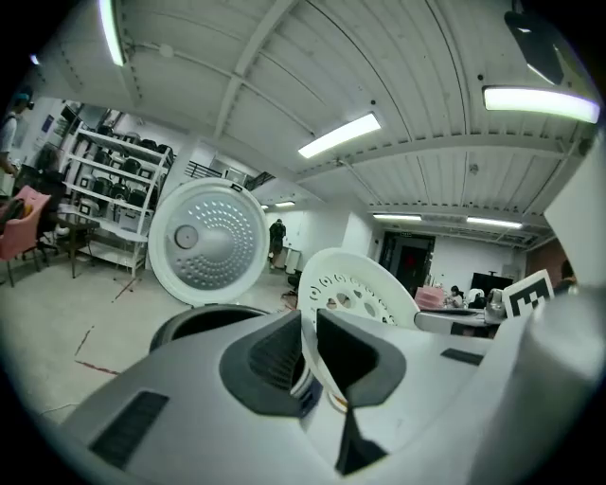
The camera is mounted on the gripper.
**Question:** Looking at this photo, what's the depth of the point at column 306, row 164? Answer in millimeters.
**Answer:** 2824 mm

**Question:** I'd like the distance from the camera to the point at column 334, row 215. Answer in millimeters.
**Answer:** 3810 mm

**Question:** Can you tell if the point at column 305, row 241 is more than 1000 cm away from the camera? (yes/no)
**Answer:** No

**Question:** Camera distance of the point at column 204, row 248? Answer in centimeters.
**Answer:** 24.9 cm

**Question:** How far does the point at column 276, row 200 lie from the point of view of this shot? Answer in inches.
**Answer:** 208.0 in

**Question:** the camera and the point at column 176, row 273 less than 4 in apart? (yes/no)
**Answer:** No

